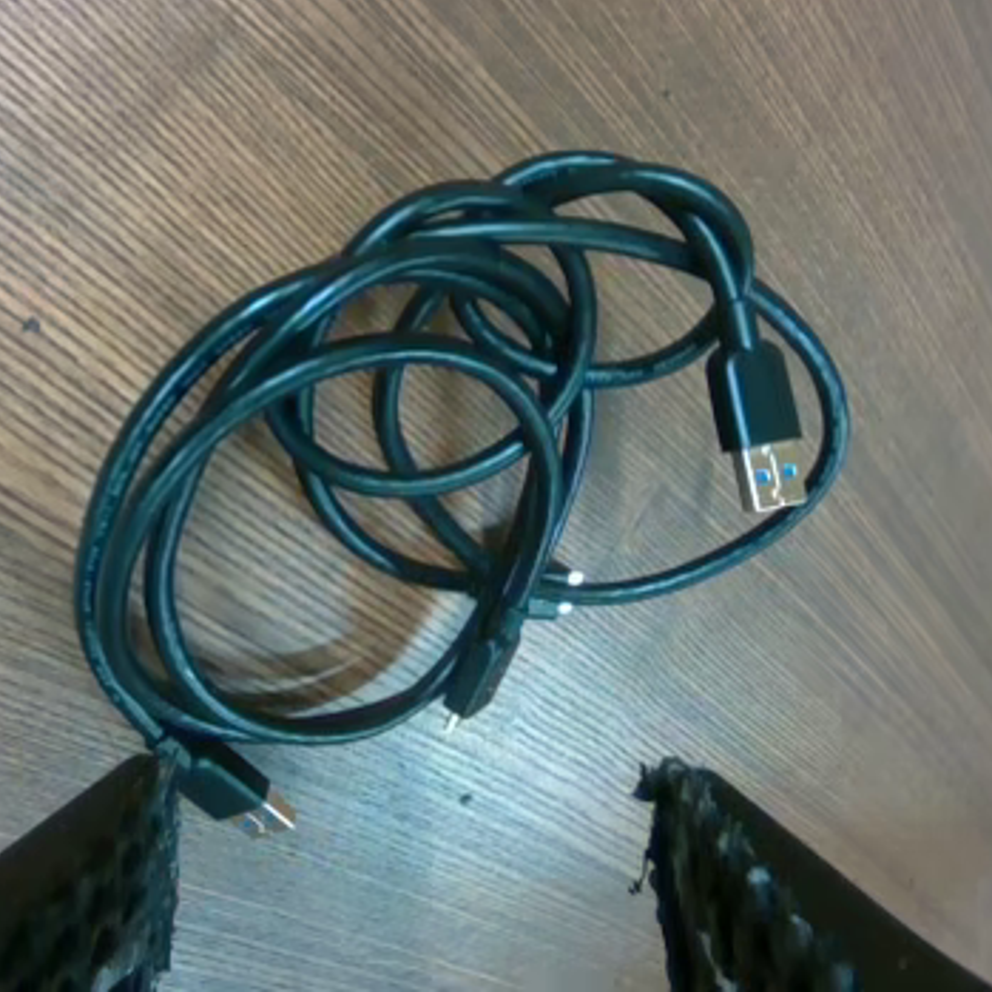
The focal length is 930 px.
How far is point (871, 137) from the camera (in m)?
0.284
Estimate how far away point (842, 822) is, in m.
0.368
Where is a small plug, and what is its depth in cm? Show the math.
Position in the image: (751, 382)
Endpoints: (740, 351), (778, 506)
Size in the image = √((778 − 740)² + (506 − 351)²) = 160 px
Real size ≈ 3.0 cm
Distance from the camera = focal length × real size / size in the image = 930 × 3.0 / 160 = 17.4 cm
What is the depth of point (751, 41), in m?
0.249
